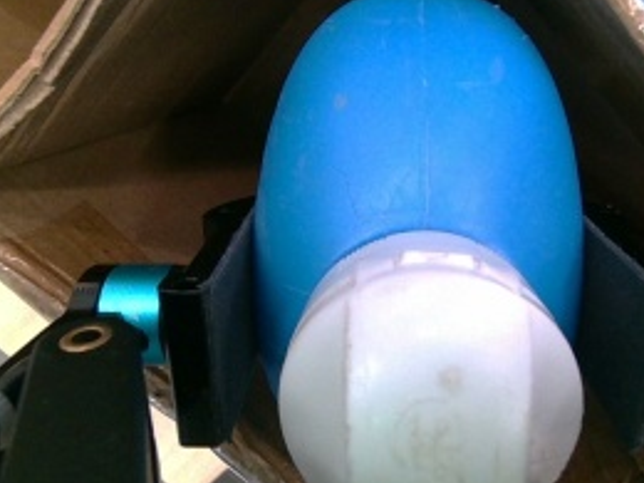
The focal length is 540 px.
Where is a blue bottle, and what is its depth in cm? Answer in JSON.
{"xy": [417, 196], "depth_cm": 8.1}
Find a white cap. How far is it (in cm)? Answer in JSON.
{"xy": [432, 400], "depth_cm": 5.9}
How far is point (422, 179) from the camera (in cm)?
8.2
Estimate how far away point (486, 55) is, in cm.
9.1
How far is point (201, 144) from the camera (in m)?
0.174
